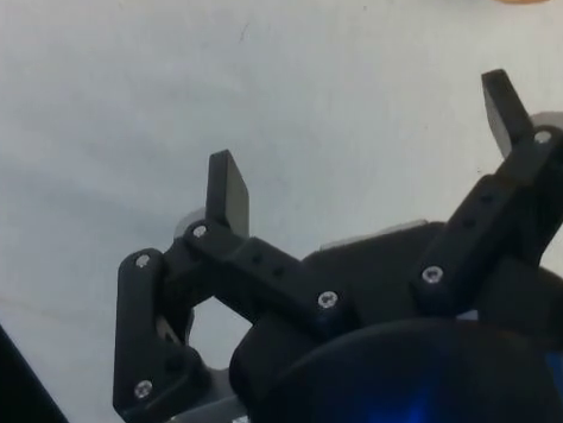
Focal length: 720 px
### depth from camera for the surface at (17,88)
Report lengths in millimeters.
525

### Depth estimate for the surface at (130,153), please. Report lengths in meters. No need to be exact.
0.56

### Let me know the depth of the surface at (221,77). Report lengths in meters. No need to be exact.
0.51

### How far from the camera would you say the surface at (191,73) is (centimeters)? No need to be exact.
51

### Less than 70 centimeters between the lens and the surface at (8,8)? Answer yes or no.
Yes

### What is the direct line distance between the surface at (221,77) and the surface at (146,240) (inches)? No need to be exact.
7

